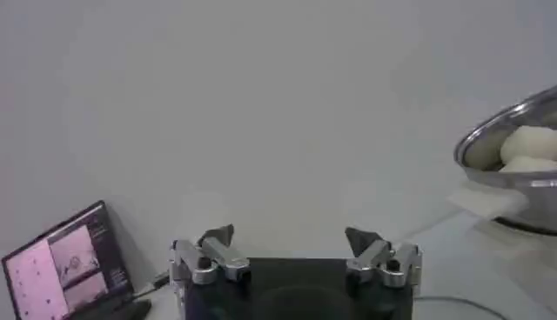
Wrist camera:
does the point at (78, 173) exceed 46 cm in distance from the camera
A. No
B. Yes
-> B.
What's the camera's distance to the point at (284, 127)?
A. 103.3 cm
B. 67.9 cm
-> B.
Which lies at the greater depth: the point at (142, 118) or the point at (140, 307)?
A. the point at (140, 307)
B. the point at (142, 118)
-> B.
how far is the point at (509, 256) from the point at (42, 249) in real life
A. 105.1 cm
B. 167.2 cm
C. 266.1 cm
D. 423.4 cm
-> A.
